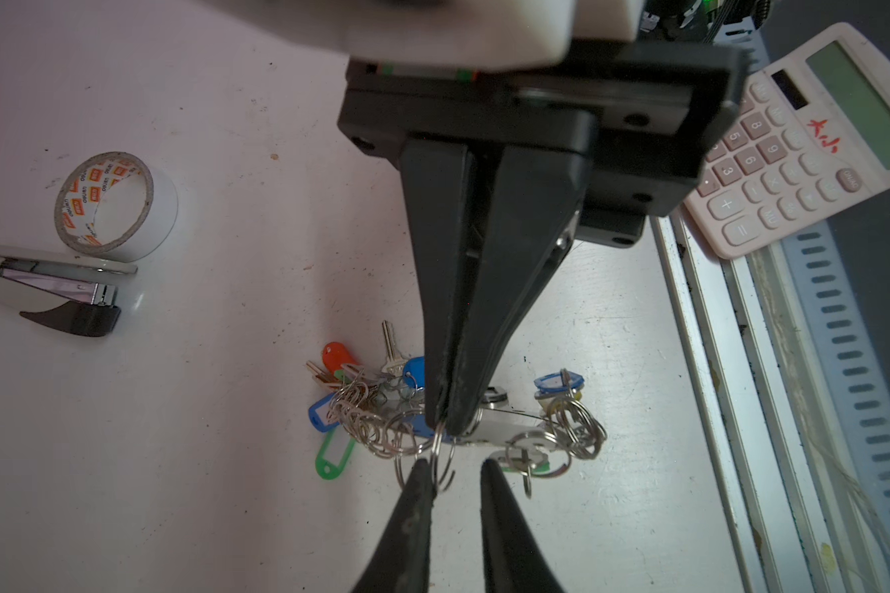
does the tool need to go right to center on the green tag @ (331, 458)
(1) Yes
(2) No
(2)
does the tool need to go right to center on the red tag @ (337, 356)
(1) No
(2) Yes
(1)
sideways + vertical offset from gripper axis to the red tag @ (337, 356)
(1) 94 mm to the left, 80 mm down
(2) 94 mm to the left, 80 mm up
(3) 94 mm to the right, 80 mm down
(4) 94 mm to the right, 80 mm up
(1)
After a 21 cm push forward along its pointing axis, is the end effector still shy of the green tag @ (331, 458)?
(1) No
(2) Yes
(1)
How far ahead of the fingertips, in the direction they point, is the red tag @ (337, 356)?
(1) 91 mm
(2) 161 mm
(2)
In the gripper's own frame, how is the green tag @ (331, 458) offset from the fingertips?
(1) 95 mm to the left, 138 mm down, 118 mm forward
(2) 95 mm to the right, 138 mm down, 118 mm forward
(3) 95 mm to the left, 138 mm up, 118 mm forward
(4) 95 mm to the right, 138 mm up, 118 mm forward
(1)
